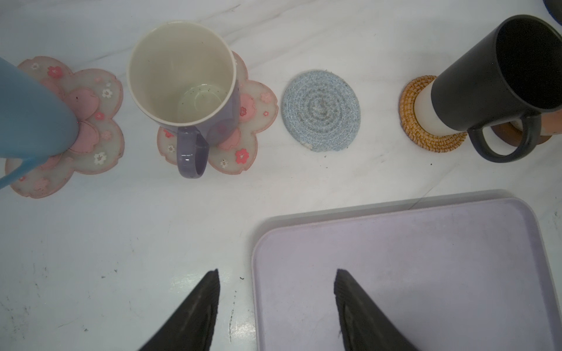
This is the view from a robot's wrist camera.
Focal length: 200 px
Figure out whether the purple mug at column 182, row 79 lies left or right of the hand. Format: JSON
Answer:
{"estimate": "left"}
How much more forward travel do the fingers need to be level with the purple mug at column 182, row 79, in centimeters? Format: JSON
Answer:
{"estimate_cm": 17.8}
